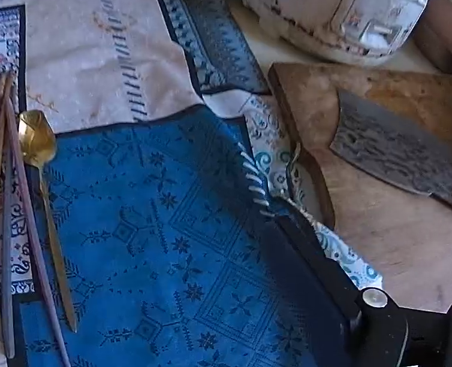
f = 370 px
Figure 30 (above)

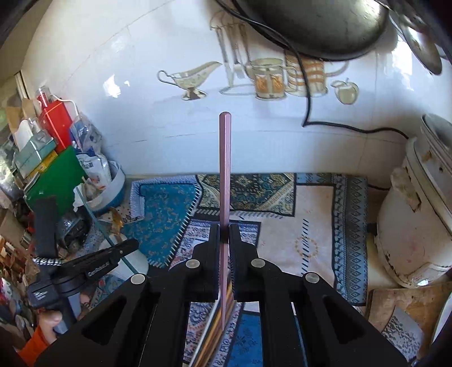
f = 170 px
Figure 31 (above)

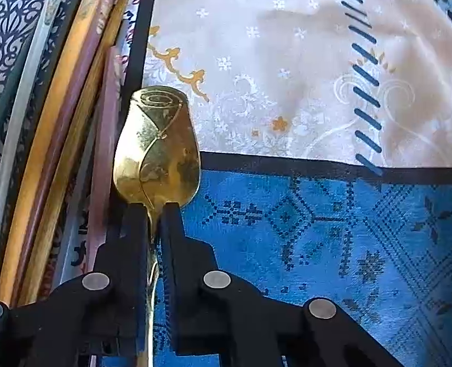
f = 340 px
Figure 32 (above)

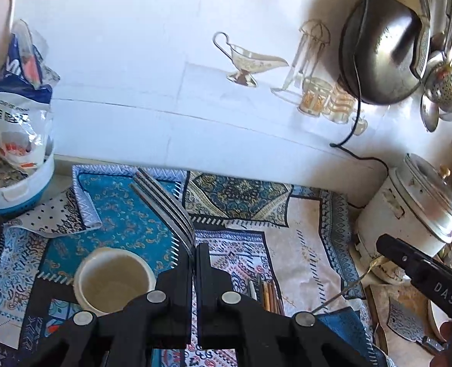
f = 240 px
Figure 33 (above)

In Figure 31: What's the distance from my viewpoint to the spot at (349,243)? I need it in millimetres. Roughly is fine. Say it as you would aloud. two hundred seventy-eight millimetres
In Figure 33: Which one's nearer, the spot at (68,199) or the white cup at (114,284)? the white cup at (114,284)
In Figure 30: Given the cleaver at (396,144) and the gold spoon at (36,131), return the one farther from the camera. the cleaver
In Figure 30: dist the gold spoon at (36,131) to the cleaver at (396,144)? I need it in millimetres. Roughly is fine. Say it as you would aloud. three hundred thirty-nine millimetres
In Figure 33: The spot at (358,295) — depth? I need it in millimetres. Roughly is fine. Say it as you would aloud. four hundred twenty-four millimetres
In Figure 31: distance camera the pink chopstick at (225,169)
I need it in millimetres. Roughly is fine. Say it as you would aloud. one hundred four millimetres
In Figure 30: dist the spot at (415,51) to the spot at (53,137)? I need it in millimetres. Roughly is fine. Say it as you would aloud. five hundred twenty millimetres
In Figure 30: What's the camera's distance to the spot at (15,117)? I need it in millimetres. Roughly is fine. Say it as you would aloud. two hundred seventy millimetres
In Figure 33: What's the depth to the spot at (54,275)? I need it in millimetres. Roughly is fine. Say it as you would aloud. two hundred sixty-three millimetres
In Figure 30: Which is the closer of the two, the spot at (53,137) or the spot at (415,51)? the spot at (53,137)
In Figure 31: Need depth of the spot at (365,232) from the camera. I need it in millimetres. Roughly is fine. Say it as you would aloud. two hundred sixty-four millimetres
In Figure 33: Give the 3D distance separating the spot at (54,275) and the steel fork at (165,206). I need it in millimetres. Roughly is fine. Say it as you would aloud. two hundred ninety-seven millimetres
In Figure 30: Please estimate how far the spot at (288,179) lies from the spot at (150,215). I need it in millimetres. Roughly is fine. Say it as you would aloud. one hundred twenty-one millimetres
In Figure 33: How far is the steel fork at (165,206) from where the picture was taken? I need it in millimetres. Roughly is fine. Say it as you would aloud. one hundred twelve millimetres
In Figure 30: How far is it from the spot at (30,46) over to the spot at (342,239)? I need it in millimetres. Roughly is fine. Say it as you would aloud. three hundred forty-seven millimetres
